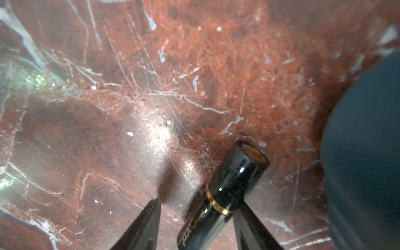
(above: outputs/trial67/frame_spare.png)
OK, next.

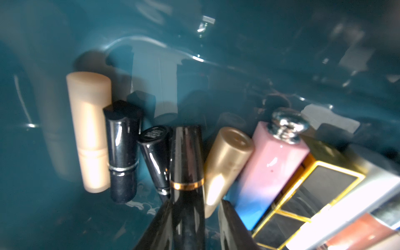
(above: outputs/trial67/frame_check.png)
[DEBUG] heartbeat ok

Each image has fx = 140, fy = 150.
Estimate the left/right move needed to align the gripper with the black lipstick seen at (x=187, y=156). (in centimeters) left by 0.5
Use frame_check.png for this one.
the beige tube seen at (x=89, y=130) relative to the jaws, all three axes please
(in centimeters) left by 6.3, up by 4.8 and forward by 1.0
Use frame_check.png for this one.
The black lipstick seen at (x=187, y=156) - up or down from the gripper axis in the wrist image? up
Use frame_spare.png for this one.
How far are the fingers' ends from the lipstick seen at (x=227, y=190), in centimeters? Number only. 3.5
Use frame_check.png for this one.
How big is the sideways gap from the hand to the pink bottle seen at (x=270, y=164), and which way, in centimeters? right by 3.6
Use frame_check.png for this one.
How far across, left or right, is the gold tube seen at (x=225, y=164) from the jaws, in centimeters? right by 1.5
